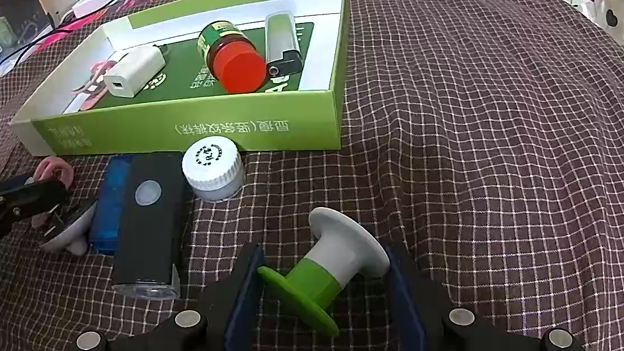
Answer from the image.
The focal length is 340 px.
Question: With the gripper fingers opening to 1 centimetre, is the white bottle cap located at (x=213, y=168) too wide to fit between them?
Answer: yes

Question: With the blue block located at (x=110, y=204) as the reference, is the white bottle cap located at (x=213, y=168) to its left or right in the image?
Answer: right

